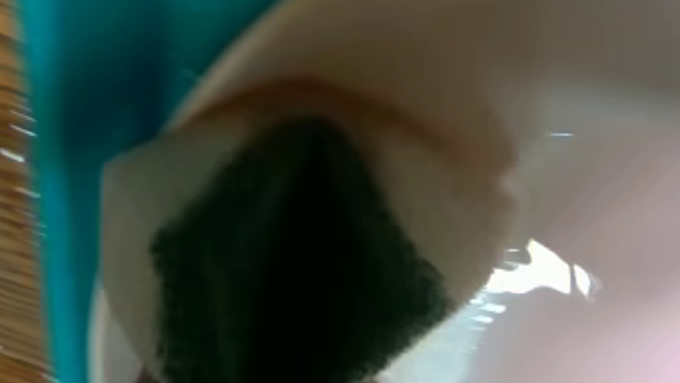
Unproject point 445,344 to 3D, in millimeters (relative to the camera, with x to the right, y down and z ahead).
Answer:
(16, 24, 111)

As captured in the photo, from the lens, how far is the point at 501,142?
0.298 feet

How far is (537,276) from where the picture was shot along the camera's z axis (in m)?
0.103

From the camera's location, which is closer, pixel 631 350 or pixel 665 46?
pixel 665 46

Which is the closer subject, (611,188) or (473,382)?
(611,188)

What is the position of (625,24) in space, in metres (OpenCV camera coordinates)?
(0.033, -0.020, 0.082)

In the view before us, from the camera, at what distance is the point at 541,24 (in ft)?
0.269

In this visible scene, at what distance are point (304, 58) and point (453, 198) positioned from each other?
28 mm

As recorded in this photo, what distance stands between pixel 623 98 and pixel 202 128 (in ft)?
0.180

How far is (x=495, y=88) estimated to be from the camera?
87mm

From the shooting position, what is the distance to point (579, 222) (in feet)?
0.320

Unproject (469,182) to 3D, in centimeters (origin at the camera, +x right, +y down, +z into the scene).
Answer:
(1.7, -0.1, 9.3)

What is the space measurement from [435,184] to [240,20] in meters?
0.034

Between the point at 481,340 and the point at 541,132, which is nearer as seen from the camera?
the point at 541,132

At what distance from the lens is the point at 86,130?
0.323 feet

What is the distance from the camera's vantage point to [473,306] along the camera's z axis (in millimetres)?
106

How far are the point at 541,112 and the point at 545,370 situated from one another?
0.149 feet

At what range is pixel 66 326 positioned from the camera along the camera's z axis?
12.6 cm

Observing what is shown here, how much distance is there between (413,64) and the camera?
86 mm

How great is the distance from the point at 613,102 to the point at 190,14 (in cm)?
5.6

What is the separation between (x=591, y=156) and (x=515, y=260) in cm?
1.9
